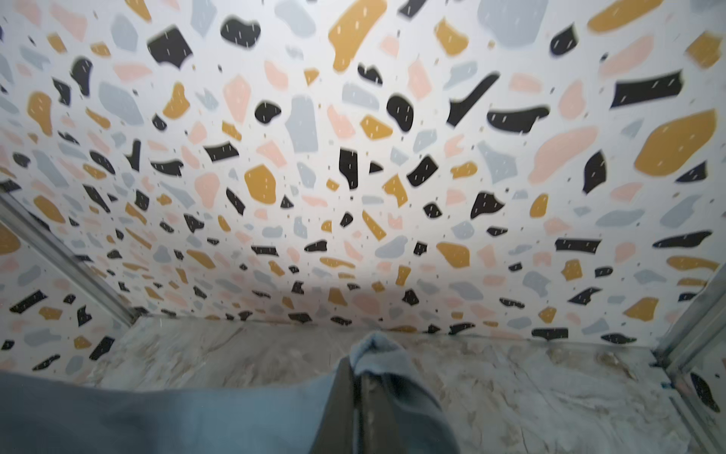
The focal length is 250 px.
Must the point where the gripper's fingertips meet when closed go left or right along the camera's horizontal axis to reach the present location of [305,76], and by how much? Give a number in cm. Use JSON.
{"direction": "left", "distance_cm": 5.9}

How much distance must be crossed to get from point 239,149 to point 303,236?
0.162 meters

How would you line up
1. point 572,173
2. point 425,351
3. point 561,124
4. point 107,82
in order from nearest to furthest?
1. point 561,124
2. point 572,173
3. point 107,82
4. point 425,351

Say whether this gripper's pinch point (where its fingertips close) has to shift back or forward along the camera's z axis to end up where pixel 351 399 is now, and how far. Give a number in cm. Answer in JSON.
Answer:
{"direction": "back", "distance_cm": 2.2}

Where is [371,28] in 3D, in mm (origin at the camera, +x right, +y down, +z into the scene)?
(14, -186, 259)

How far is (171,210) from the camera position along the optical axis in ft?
1.528

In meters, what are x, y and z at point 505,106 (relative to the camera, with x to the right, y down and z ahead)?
(0.159, -0.119, 0.275)

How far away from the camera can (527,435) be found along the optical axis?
36.2 cm

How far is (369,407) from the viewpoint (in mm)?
69

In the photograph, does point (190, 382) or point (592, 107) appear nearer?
point (592, 107)

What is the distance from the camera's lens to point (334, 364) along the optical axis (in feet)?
1.618

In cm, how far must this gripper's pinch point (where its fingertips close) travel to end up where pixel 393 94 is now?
27.4

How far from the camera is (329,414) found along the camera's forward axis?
0.067 m

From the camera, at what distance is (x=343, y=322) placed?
56.9cm

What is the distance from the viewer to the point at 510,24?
9.32 inches

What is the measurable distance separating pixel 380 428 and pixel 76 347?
925mm

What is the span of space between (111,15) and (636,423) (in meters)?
0.827

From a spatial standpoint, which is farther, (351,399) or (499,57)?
(499,57)

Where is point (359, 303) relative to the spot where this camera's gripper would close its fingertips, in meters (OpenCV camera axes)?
(0.004, 0.101, 0.426)

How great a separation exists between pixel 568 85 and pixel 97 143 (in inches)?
25.31

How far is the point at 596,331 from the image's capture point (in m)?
0.433

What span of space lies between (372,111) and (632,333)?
21.20 inches

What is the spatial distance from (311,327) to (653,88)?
61.5 cm

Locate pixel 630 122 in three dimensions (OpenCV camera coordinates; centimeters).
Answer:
(28.0, -9.8, 26.1)

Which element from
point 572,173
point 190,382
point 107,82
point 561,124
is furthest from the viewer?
point 190,382

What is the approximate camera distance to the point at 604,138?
273 millimetres
